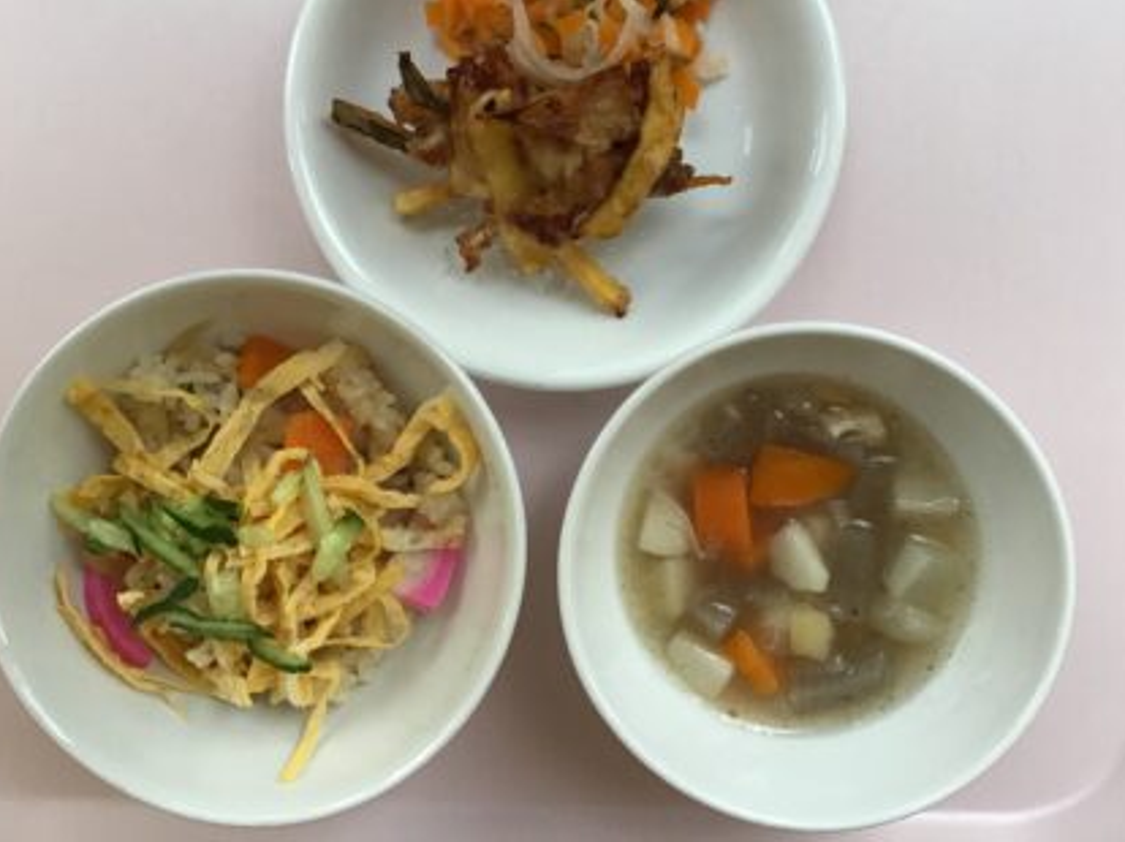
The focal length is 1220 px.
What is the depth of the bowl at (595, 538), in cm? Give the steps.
Edge pixels: (555, 569), (1074, 569)
Real span ≈ 13.1 cm
Span in the image = 1074 − 555 = 519 px
Depth = focal length × real span ÷ span in the image = 1220 × 13.1 ÷ 519 = 30.8 cm
